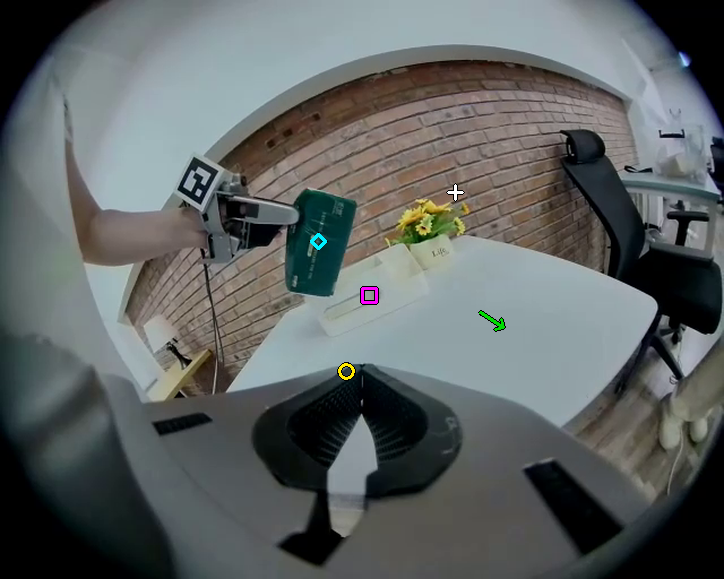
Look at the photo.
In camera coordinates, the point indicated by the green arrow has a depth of nineteen centimetres.
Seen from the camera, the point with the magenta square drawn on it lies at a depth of thirty-four centimetres.
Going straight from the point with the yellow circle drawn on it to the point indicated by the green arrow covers twenty-two centimetres.
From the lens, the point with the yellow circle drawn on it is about ten centimetres away.
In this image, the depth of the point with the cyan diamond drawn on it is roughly twenty-four centimetres.
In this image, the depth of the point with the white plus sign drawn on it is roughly fifty-four centimetres.
